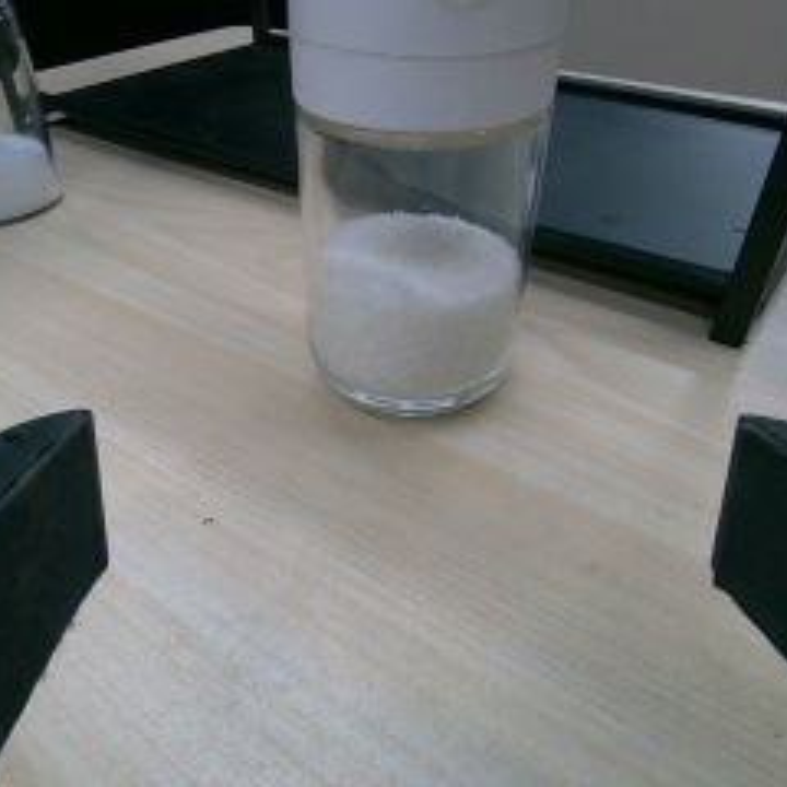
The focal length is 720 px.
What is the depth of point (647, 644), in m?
0.144
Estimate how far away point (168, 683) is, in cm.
13.9
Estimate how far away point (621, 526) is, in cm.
16.8
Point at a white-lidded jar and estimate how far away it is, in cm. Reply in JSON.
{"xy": [424, 73], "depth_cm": 13.8}
